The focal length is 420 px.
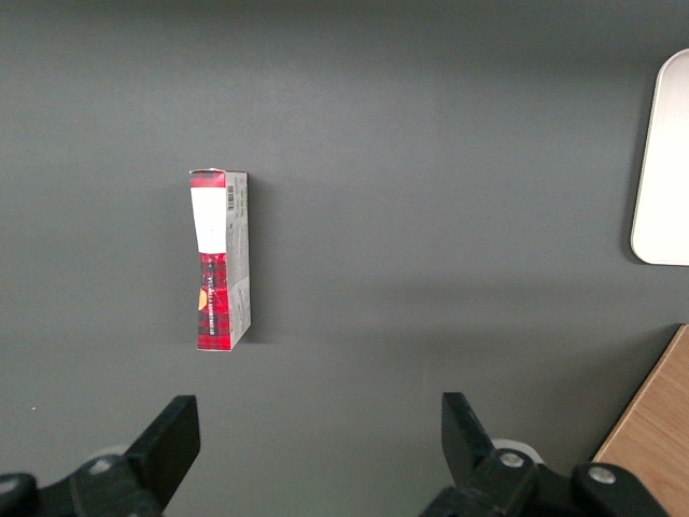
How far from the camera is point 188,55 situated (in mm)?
496

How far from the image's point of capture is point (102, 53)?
1.623ft

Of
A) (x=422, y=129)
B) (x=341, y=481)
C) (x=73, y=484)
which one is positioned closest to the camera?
(x=73, y=484)

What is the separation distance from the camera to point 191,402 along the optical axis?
135 millimetres

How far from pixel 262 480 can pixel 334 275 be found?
33.2 centimetres

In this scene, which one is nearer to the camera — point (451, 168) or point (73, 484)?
point (73, 484)

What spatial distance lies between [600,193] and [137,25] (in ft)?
1.98

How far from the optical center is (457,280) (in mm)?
553

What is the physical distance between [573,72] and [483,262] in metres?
0.25

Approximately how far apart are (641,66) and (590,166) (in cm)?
12.5

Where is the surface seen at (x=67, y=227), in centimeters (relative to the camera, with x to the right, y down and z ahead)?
(-36.2, -4.7, 53.6)

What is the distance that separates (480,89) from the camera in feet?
1.65

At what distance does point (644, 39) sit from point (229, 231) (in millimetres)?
531

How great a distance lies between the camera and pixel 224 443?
23.80 inches

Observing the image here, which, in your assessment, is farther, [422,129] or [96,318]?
[96,318]

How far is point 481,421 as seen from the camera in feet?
2.12

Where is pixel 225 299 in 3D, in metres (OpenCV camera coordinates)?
(-0.134, 0.039, 0.457)

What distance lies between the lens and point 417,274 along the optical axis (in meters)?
0.55

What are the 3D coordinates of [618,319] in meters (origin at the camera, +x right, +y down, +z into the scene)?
(0.367, 0.075, 0.562)

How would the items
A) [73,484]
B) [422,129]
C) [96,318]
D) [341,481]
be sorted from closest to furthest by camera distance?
[73,484]
[422,129]
[96,318]
[341,481]

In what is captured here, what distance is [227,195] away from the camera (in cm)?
44.0

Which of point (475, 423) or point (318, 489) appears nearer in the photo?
point (475, 423)

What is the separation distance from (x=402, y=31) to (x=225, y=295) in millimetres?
368
